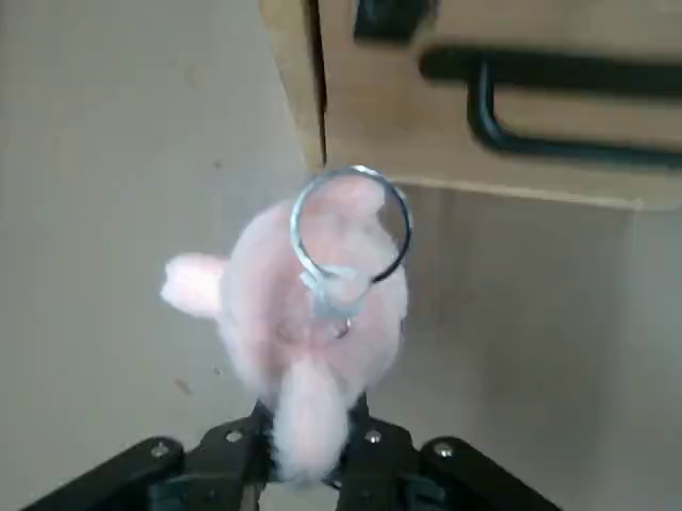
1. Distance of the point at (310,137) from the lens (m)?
approx. 0.282 metres
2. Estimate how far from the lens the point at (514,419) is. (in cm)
approx. 41.0 centimetres
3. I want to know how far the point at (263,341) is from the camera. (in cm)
approx. 12.9 centimetres
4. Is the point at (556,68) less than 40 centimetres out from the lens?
yep
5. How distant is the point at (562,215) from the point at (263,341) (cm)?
approx. 38.0 centimetres
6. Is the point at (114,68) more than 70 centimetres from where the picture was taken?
nope
